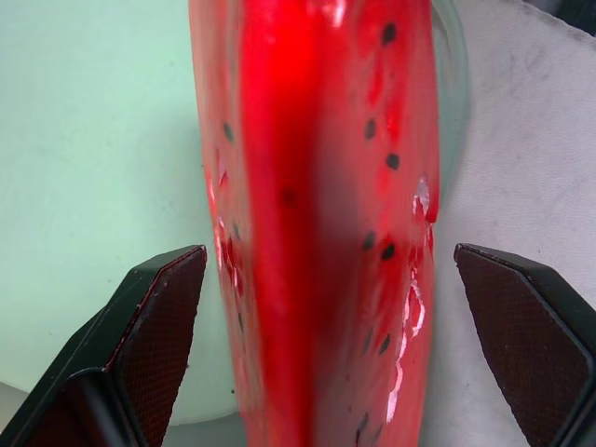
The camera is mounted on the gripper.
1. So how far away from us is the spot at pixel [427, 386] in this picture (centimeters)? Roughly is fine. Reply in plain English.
In this image, the depth of the spot at pixel [427, 386] is roughly 11 centimeters.
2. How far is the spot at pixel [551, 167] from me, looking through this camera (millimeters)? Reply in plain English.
The range from the camera to the spot at pixel [551, 167] is 110 millimeters.
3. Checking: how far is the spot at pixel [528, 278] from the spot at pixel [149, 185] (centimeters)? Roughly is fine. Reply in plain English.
The spot at pixel [528, 278] and the spot at pixel [149, 185] are 10 centimeters apart.
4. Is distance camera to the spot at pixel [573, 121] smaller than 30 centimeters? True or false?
True
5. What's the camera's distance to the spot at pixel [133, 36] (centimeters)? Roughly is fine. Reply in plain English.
The z-distance from the camera to the spot at pixel [133, 36] is 11 centimeters.
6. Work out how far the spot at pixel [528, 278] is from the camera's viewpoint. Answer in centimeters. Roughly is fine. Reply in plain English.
The spot at pixel [528, 278] appears at a camera distance of 7 centimeters.
